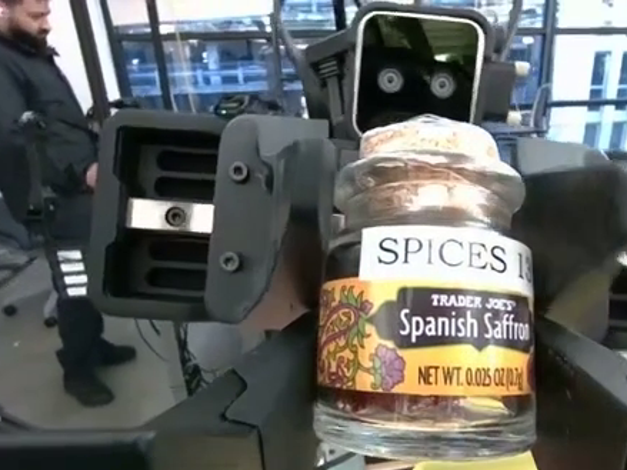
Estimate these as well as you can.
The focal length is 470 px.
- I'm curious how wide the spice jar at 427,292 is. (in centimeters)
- 3.8 centimeters
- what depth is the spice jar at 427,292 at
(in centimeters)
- 7.6 centimeters
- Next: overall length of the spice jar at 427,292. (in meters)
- 0.060 meters
